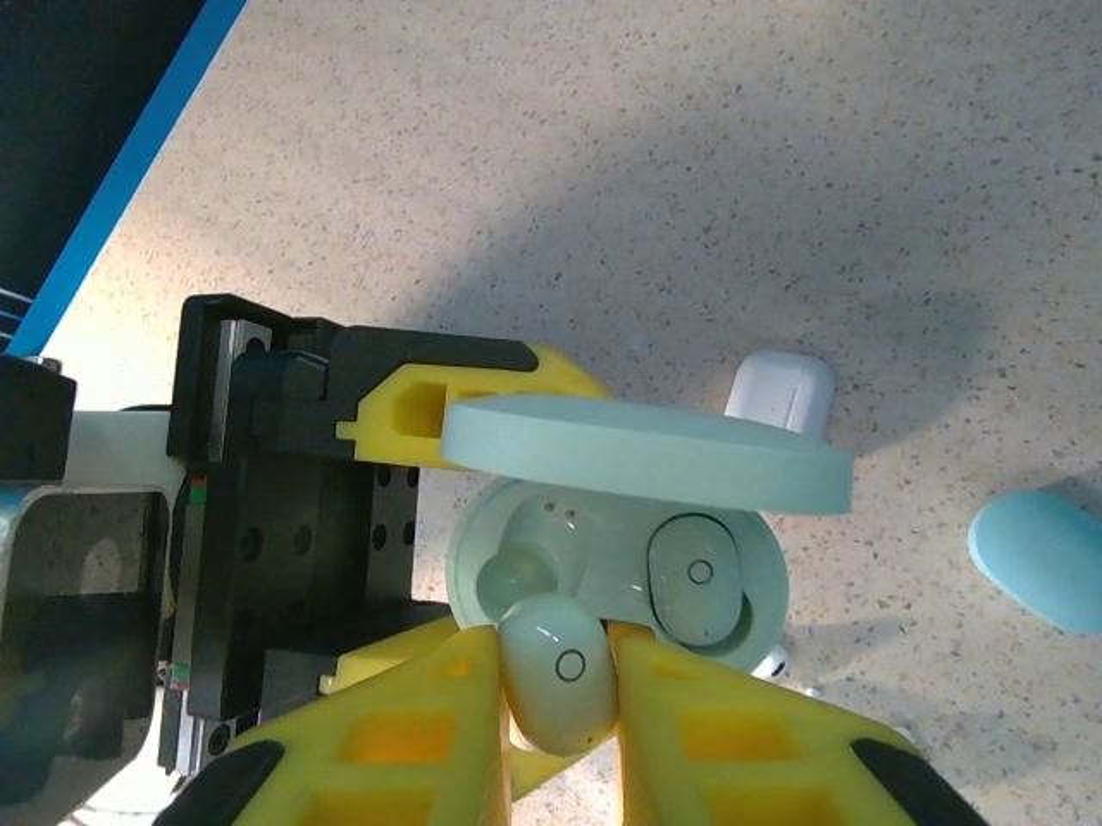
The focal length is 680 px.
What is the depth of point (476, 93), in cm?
43.8
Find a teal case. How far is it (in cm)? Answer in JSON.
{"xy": [1042, 560], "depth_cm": 25.0}
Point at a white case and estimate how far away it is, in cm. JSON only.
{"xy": [780, 389], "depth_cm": 30.4}
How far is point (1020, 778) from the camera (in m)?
0.260
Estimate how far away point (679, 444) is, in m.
0.078
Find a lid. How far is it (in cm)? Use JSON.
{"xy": [648, 455], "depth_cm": 7.9}
